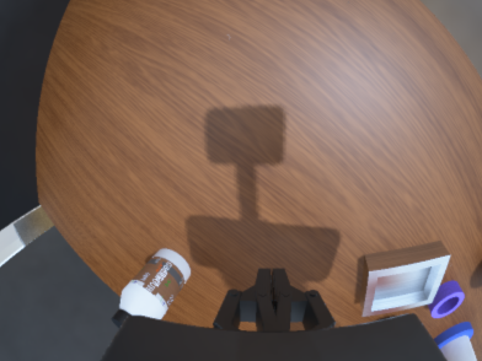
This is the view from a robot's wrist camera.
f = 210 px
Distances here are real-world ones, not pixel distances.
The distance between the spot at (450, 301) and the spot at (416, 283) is 9 cm.
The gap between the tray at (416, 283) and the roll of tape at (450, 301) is 2 cm.
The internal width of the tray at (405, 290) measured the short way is 5 cm.
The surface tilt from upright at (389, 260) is 0 degrees.
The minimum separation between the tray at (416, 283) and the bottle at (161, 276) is 18 cm.
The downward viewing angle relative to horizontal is 64 degrees.
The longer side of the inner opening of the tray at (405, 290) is 6 cm.
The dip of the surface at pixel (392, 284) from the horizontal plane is 0 degrees.
